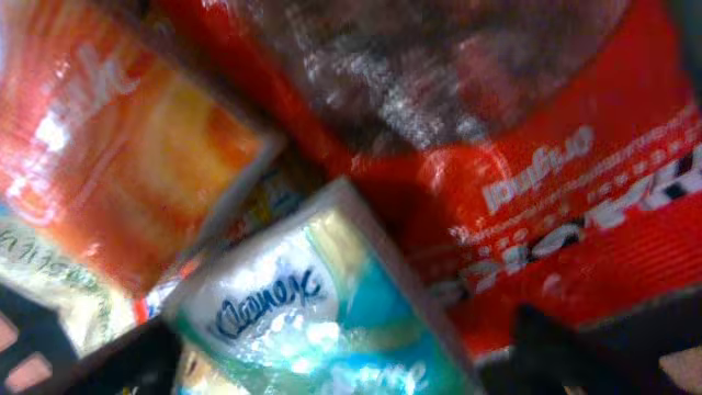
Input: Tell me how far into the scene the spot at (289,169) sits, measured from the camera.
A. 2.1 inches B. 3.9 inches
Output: B
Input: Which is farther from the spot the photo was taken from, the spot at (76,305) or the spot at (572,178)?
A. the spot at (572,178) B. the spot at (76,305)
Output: B
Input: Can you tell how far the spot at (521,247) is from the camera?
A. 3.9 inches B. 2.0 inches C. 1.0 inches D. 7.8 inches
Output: A
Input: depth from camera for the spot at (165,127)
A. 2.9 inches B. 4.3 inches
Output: A
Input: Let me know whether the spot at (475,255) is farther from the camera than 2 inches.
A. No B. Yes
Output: B
